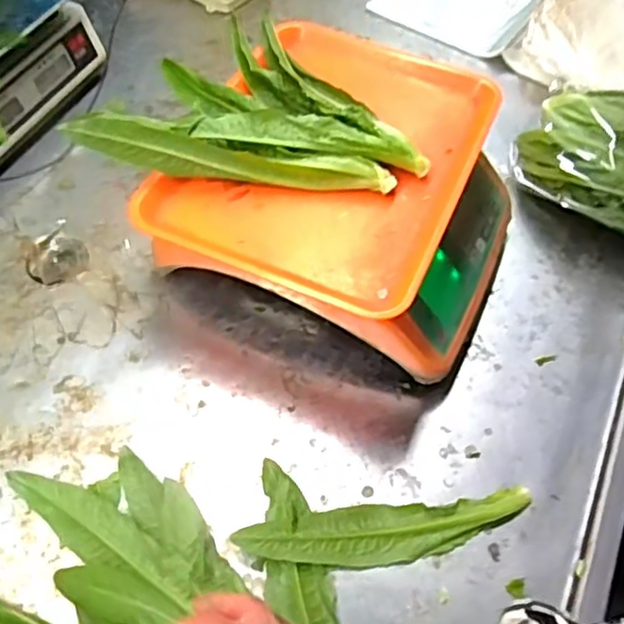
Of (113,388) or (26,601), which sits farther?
(113,388)

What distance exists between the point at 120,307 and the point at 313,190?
21.1 cm

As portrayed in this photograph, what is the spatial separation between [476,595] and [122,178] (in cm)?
51.5

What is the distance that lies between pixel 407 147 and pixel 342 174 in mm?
59

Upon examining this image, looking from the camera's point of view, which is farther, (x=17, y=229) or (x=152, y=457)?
(x=17, y=229)

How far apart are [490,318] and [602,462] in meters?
0.157

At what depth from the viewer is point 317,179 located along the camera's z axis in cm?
53.4

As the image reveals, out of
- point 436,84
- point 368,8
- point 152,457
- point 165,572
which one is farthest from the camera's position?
point 368,8

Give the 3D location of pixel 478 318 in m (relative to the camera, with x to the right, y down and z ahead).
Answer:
(0.153, 0.006, 0.599)

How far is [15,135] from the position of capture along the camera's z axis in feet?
2.207

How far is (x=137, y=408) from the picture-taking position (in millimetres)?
553

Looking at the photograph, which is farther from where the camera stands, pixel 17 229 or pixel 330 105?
pixel 17 229

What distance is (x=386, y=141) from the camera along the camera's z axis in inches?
20.93

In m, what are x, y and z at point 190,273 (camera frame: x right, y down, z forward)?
(-0.115, -0.036, 0.619)

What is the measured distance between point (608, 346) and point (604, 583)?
214mm

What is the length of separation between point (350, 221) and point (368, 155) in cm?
5.6

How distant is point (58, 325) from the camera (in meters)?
0.588

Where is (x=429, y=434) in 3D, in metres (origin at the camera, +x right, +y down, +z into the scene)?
(0.099, 0.103, 0.550)

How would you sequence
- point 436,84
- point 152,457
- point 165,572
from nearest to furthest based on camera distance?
point 165,572
point 152,457
point 436,84

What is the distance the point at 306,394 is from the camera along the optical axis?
1.860ft

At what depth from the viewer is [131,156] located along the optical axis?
1.662 feet

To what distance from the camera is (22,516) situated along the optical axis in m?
0.502

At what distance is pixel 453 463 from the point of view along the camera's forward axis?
21.14 inches
